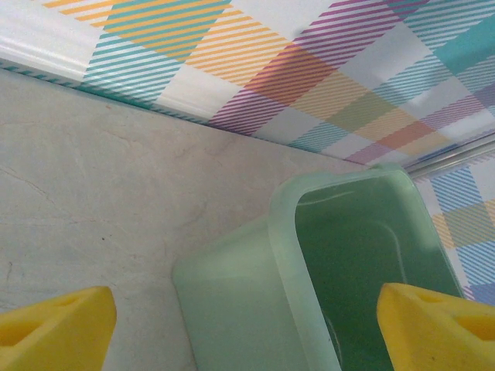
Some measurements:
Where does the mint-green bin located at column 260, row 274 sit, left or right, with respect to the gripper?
Pretty sure it's right.

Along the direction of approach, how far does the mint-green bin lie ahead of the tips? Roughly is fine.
The mint-green bin is 0.10 m ahead.

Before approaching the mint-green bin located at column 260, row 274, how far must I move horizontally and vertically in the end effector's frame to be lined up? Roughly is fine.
Move 0.01 m right and 0.08 m down.

